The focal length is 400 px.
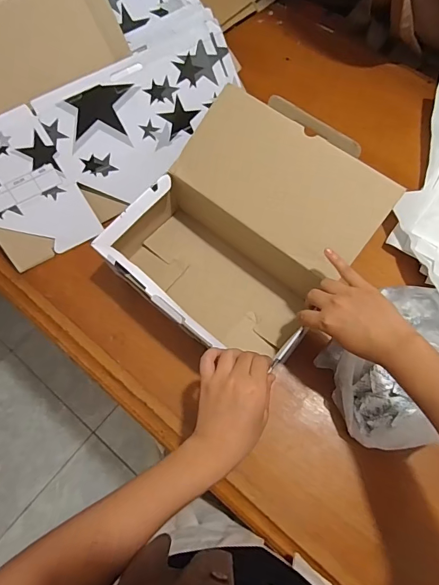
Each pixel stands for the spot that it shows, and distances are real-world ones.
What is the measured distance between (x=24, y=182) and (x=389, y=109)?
62.9cm

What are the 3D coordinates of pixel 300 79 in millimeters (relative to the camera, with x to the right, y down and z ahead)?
(154, -405, 728)

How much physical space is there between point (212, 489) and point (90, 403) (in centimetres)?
89.3

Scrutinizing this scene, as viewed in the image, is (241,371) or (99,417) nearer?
(241,371)

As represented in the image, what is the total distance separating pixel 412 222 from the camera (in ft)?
1.85

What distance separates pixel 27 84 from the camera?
555 millimetres

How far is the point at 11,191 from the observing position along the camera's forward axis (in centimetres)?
58.1

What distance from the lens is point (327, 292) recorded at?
0.44 m

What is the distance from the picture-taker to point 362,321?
1.303 feet

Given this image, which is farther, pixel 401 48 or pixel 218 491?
pixel 401 48

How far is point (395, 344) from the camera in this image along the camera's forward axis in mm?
375

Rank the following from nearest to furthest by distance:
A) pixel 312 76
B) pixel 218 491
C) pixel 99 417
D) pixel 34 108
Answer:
1. pixel 218 491
2. pixel 34 108
3. pixel 312 76
4. pixel 99 417

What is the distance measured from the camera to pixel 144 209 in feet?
1.80

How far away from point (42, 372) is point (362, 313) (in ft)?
3.78

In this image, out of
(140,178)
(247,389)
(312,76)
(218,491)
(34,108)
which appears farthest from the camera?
(312,76)

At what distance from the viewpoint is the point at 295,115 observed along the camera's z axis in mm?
493

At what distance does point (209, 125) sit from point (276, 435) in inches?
16.46

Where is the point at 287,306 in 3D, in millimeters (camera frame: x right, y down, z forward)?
(98, 20, 566)

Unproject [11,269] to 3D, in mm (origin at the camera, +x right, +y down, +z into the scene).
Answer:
(-311, -36, 619)

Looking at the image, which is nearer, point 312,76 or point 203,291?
point 203,291

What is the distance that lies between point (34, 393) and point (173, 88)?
1.05m

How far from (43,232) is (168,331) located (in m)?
0.24

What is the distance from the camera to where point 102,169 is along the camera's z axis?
23.70 inches
